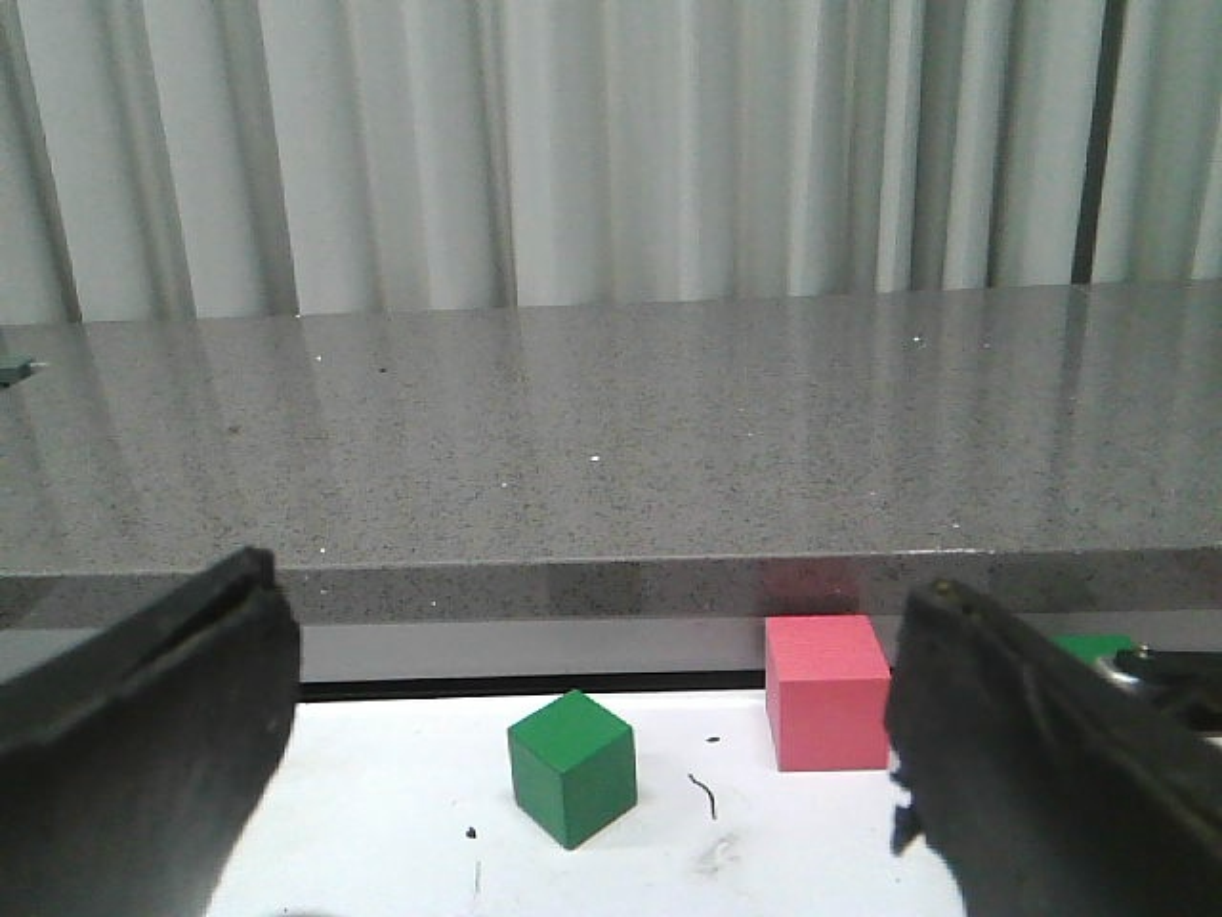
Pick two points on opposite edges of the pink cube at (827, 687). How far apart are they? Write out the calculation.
Actual span ≈ 8.3 cm
Edge pixels: (827, 616), (827, 768)
Span in pixels = 768 - 616 = 152 px
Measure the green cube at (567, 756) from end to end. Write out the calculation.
Actual span ≈ 6.8 cm
Edge pixels: (536, 711), (613, 821)
Span in pixels = √((613 - 536)² + (821 - 711)²) = 134 px
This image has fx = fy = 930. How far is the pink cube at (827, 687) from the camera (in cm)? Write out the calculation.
Depth = focal length · actual span / span in pixels = 930 · 8.3 / 152 = 50.8 cm
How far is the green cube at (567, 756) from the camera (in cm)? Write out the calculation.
Depth = focal length · actual span / span in pixels = 930 · 6.8 / 134 = 47.2 cm
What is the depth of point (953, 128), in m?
1.097
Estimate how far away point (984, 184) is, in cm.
110.6
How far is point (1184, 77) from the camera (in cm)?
106.1
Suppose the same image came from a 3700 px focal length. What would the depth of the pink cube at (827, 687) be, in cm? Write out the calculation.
Depth = focal length · actual span / span in pixels = 3700 · 8.3 / 152 = 202.0 cm
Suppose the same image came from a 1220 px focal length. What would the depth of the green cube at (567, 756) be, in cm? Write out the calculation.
Depth = focal length · actual span / span in pixels = 1220 · 6.8 / 134 = 61.9 cm
